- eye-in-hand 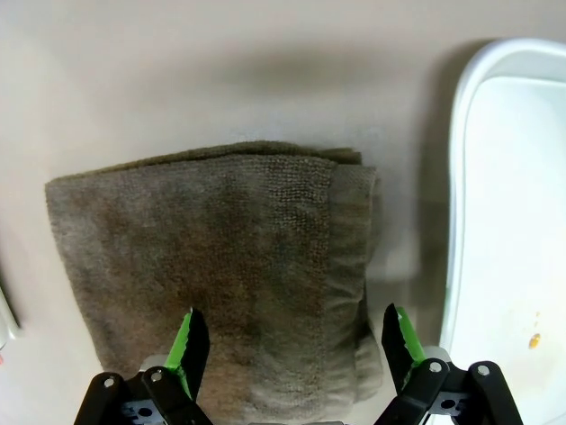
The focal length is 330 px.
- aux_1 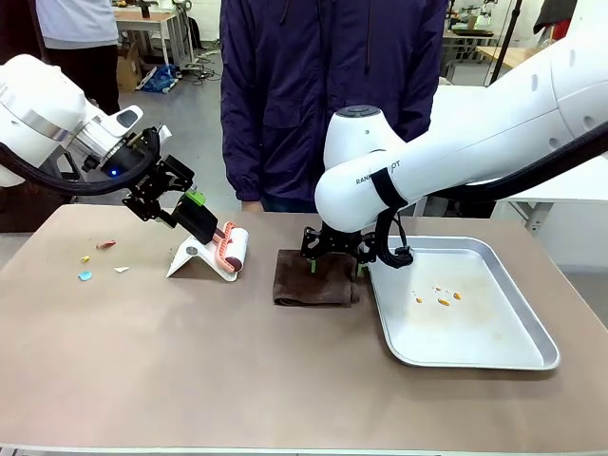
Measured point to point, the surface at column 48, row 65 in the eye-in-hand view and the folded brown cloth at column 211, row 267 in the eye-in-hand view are 0.14 m apart.
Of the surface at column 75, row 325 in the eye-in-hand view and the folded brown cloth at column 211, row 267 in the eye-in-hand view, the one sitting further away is the surface at column 75, row 325 in the eye-in-hand view.
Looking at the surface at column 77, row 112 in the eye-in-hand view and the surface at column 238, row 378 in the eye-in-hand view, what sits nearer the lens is the surface at column 77, row 112 in the eye-in-hand view.
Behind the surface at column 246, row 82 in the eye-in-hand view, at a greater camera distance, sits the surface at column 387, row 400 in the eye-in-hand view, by 0.05 m.
